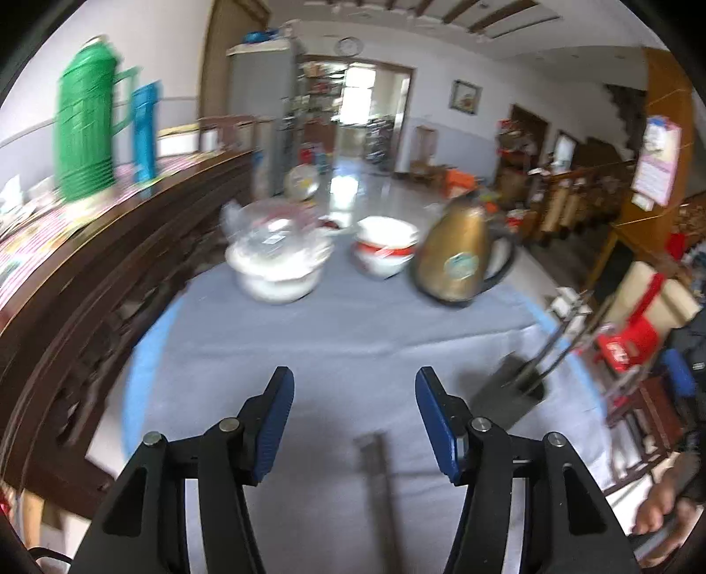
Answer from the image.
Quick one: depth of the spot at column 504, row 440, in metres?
0.064
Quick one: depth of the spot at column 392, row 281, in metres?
0.590
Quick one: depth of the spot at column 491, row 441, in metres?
0.065
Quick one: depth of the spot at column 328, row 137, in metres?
3.707
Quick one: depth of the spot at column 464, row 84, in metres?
3.066
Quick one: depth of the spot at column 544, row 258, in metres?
2.371
